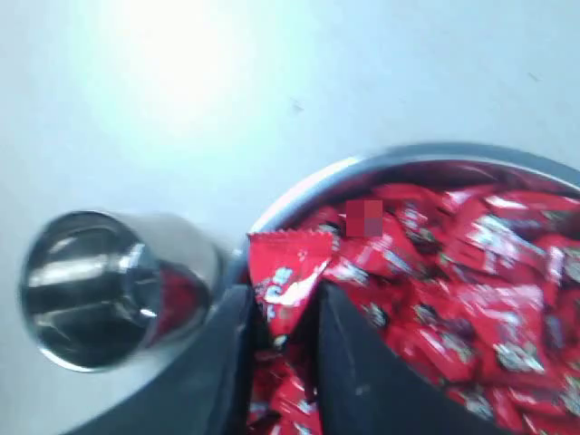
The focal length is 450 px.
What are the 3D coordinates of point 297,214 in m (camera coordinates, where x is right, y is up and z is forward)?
(0.004, -0.008, 0.215)

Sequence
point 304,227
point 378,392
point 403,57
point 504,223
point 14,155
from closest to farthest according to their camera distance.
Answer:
point 378,392 < point 504,223 < point 304,227 < point 403,57 < point 14,155

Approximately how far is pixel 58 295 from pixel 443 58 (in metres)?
0.226

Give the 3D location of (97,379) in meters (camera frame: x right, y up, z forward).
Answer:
(-0.113, -0.107, 0.267)

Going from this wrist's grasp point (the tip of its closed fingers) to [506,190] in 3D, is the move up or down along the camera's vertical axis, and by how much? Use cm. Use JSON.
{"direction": "up", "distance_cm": 3.5}

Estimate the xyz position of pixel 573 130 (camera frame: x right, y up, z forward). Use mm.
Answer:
(141, 33, 224)

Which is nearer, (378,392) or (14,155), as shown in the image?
(378,392)

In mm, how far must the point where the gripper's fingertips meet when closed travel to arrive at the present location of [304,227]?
102

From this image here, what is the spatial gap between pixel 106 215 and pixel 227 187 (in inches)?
3.30

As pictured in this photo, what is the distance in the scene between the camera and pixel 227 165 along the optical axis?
26.2 cm

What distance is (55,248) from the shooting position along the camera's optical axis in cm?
20.2

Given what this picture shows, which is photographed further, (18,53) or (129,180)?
(18,53)

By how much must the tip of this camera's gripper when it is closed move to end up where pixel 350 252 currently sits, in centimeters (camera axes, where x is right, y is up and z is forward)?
(3.1, 0.5, 10.2)

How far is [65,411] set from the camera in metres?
0.270

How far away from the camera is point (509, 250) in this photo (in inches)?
7.60

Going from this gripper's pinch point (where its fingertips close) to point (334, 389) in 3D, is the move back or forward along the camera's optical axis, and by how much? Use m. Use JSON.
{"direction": "back", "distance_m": 0.031}

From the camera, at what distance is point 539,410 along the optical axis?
0.188 metres

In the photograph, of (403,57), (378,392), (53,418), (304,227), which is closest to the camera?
(378,392)

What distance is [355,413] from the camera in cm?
6.8

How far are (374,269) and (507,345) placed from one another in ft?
0.210

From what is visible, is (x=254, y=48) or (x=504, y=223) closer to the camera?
(x=504, y=223)

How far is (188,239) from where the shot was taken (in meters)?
0.223

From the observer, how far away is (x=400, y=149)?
20.6 centimetres

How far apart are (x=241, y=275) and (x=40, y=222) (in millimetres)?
153

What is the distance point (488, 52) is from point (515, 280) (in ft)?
0.392

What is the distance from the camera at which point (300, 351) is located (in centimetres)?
11.6

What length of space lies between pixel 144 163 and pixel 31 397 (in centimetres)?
15.9
